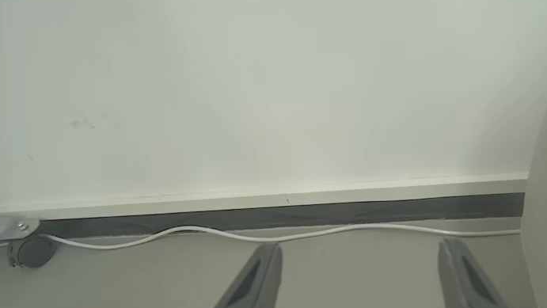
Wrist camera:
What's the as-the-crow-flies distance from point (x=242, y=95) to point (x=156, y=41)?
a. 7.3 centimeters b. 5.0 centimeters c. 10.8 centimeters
c
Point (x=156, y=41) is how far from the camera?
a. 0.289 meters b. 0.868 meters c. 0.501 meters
c
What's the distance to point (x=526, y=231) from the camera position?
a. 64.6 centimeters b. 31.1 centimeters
b
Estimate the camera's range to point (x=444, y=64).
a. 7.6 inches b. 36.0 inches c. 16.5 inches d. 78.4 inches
c
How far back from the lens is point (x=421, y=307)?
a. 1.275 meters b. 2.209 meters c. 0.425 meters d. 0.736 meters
c
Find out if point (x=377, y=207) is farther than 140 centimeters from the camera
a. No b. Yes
a
